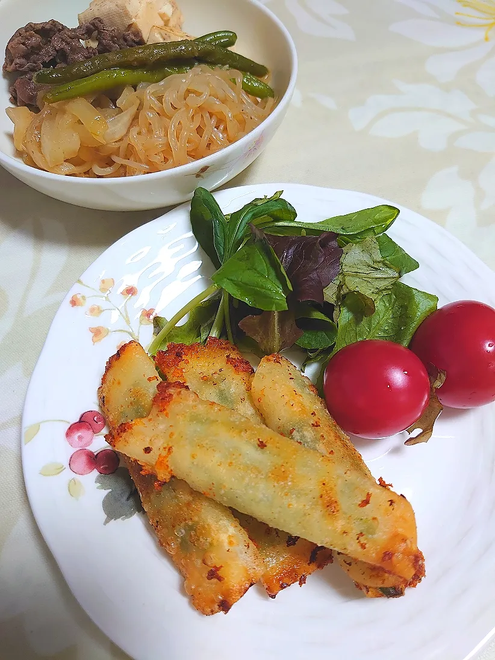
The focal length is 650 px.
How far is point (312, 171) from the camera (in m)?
0.290
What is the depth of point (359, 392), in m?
0.204
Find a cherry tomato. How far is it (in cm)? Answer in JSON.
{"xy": [376, 388], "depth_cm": 20.3}
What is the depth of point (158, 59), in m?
0.251
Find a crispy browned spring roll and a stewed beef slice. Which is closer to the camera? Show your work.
Crispy browned spring roll: at (271, 480), depth ~ 18.3 cm
Stewed beef slice: at (57, 50), depth ~ 25.5 cm
Comparison: 18.3 < 25.5
Closer to the camera: crispy browned spring roll
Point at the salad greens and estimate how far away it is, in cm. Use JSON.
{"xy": [297, 281], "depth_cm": 21.4}
